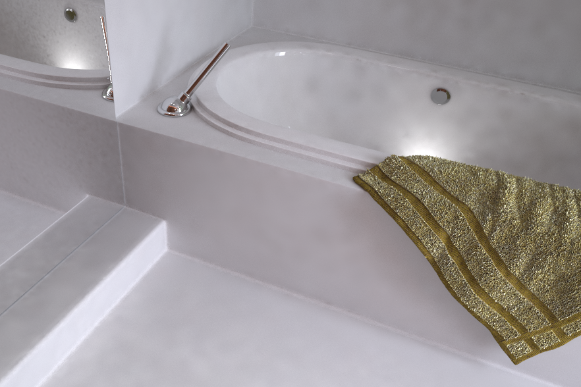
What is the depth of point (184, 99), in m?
1.828
